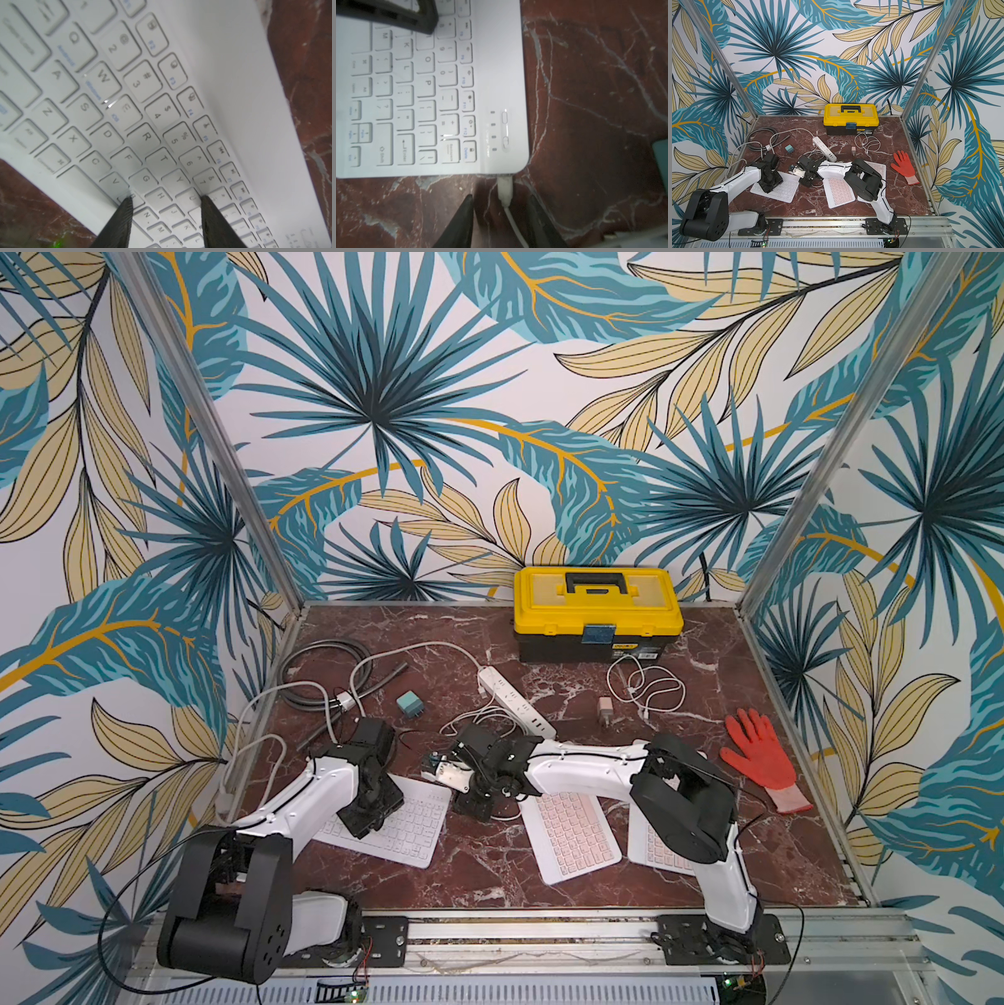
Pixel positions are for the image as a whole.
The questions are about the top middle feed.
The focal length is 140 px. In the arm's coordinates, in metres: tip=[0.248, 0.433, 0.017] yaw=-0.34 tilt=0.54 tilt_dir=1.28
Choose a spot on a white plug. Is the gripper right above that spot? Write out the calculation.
White plug: pixel (505, 186)
Going straight down, the gripper lands at: (500, 200)
Offset right in the image ≈ 0.003 m
Offset up in the image ≈ 0.009 m
Image right, in the arm's axes = (cos(yaw), sin(yaw)) = (cos(-0.34), sin(-0.34)) = (0.943, -0.333)
Image up, in the arm's axes = (-sin(yaw), cos(yaw)) = (0.333, 0.943)
Move = offset right · image right + offset up · image up = 0.003 · (0.943, -0.333) + 0.009 · (0.333, 0.943) = (0.006, 0.007) m
New position = tip + move = (0.248, 0.433) + (0.006, 0.007) = (0.254, 0.440) m
Distance to move = √(0.006² + 0.007²) = 0.009 m
Lined up (within 0.02 m)? 0.009 < 0.02, so yes
